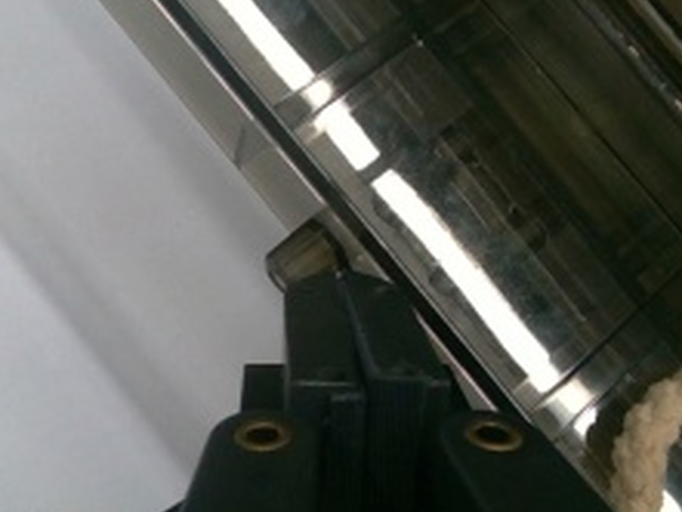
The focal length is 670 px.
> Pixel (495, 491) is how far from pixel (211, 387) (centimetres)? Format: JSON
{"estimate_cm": 13.2}
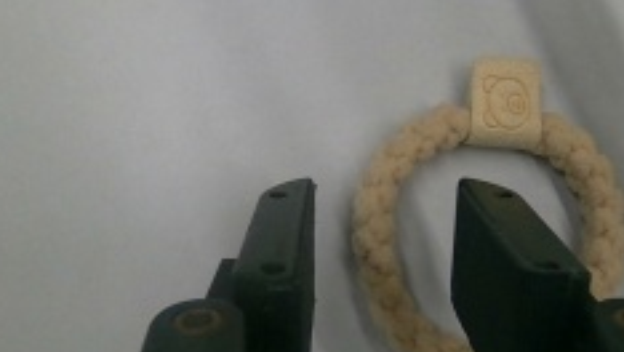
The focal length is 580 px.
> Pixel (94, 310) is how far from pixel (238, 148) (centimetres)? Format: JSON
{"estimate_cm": 4.3}
